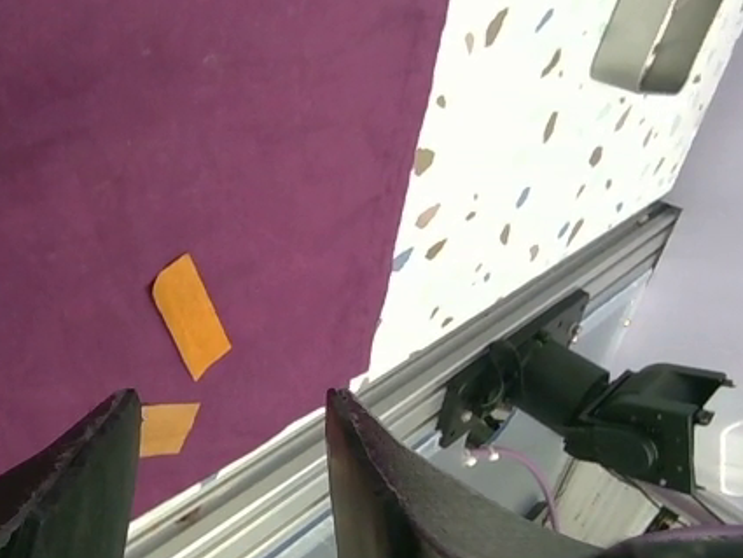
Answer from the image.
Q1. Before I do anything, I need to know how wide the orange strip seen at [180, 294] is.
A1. Roughly 0.8 inches

